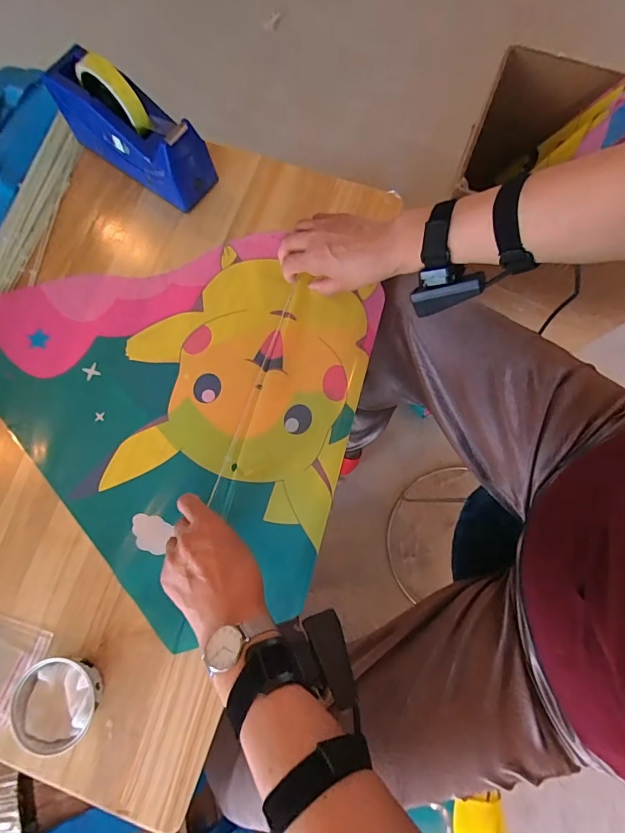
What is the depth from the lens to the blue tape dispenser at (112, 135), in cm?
52.5
